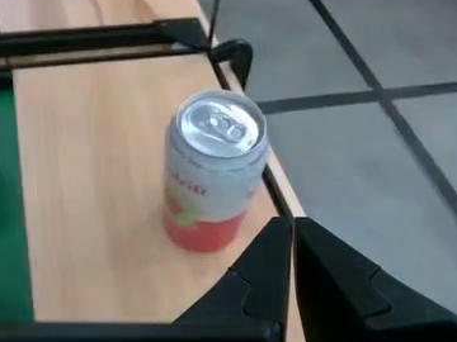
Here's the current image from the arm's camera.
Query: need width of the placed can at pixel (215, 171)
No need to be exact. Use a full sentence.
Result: The span of the placed can at pixel (215, 171) from edge to edge is 0.06 m.
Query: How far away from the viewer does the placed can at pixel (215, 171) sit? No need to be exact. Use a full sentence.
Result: In this image, the depth of the placed can at pixel (215, 171) is roughly 0.24 m.
